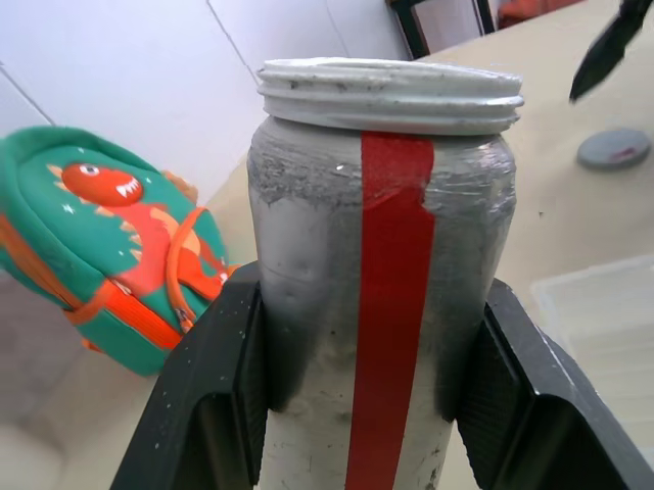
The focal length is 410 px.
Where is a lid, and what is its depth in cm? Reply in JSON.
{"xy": [414, 97], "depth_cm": 5.5}
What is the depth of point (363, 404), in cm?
6.9
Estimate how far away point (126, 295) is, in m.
0.377
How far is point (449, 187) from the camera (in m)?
0.056
